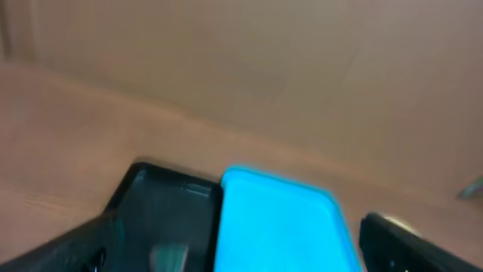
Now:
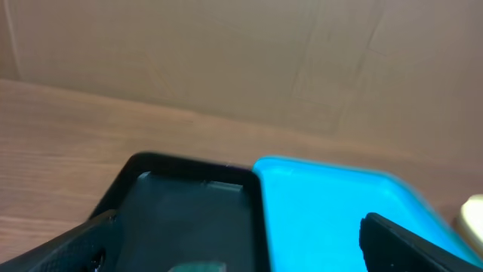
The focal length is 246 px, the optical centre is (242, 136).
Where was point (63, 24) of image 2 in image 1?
[80, 31]
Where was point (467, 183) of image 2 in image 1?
[390, 203]
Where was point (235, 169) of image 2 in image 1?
[206, 180]
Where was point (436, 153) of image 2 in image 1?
[379, 173]
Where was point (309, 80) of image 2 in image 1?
[283, 104]
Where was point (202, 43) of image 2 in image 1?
[198, 63]
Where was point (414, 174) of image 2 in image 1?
[350, 191]
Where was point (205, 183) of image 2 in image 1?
[184, 186]
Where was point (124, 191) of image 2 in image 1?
[125, 189]
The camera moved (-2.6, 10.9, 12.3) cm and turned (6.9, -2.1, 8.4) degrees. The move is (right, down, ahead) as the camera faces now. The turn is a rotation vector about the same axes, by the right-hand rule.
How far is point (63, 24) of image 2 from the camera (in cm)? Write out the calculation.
In image 1: (80, 31)
Lens distortion: small
Without the rotation = (80, 31) rotated by (-6.9, 2.1, -8.4) degrees = (88, 89)
Disparity in y = 89 - 24 = 65 px
Pixels from centre = 89 - 136 = -47 px
Depth = (focal length · move down - pixels from centre · move ahead) / disparity = (246 · 10.9 - (-47) · 12.3) / 65 = (2681.4 - (-578.1)) / 65 = 3259.5 / 65 = 50.1 cm
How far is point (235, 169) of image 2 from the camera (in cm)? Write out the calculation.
In image 1: (206, 180)
Lens distortion: small
Without the rotation = (206, 180) rotated by (-6.9, 2.1, -8.4) degrees = (223, 215)
Disparity in y = 215 - 169 = 46 px
Pixels from centre = 215 - 136 = 79 px
Depth = (focal length · move down - pixels from centre · move ahead) / disparity = (246 · 10.9 - 79 · 12.3) / 46 = (2681.4 - 971.7) / 46 = 1709.7 / 46 = 37.2 cm
